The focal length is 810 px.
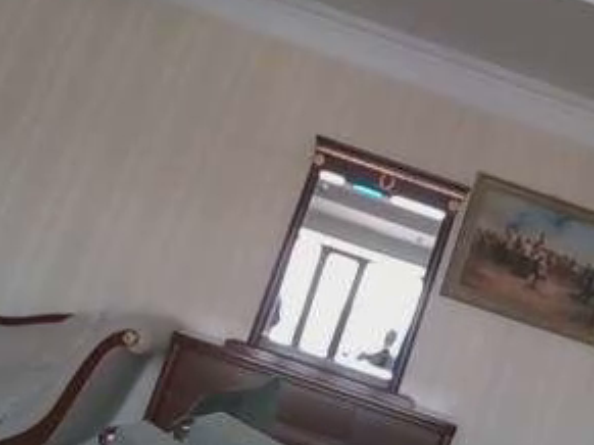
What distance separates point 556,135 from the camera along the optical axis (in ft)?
12.171

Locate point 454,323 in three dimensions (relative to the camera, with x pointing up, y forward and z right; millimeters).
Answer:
(-461, 3617, 715)

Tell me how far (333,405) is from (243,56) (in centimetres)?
168.2

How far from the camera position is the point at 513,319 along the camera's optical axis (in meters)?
3.599

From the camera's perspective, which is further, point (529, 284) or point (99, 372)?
point (529, 284)

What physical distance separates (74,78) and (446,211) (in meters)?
1.803

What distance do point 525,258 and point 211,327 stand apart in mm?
1452

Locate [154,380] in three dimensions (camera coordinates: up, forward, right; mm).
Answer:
(-660, 3502, -581)

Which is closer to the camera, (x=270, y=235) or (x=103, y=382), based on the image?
(x=103, y=382)

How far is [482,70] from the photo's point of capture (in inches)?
146.38

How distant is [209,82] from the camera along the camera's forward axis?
383.2 cm

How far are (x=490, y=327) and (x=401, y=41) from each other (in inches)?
54.91

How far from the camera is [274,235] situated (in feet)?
12.194

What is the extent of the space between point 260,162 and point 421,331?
1.067m

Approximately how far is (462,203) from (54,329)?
6.041 feet

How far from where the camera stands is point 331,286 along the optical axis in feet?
11.930

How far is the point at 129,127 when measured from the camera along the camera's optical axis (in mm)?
3821

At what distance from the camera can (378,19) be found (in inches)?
144.55

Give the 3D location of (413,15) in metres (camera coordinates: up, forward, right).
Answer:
(0.906, 3.484, 0.510)

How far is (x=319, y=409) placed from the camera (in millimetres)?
3154

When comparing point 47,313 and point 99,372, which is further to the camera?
point 47,313
